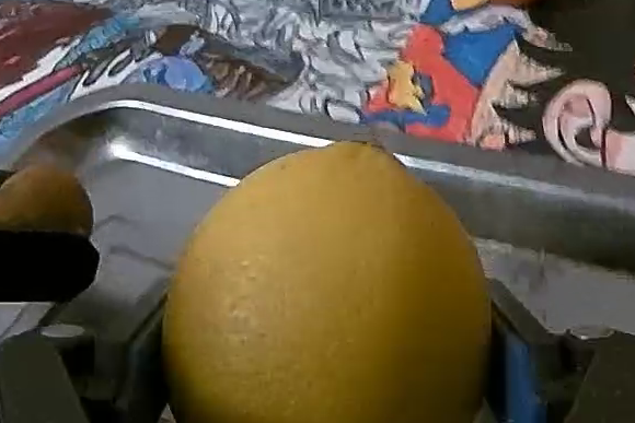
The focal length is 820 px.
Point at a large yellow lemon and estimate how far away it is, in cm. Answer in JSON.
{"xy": [325, 327], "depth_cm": 10.2}
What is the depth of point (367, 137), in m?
0.22
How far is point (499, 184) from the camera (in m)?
0.19
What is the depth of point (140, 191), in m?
0.24
